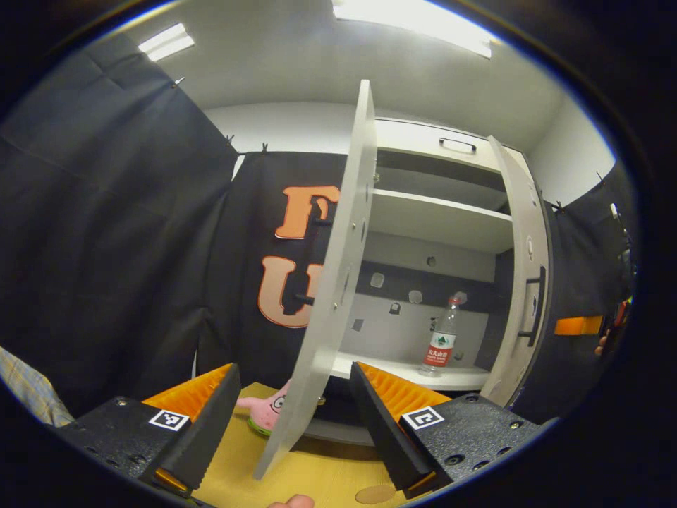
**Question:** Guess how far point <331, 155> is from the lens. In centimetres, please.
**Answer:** I'd say 109.7 centimetres.

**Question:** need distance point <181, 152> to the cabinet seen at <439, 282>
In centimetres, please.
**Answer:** Around 106.0 centimetres.

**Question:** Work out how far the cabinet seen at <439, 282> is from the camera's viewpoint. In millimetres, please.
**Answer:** Its depth is about 697 millimetres.

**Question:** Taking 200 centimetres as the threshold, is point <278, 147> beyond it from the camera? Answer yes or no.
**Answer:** no

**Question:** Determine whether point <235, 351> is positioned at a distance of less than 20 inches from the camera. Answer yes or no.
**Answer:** no

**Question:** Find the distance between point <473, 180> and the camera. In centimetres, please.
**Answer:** Roughly 56.5 centimetres from the viewpoint.

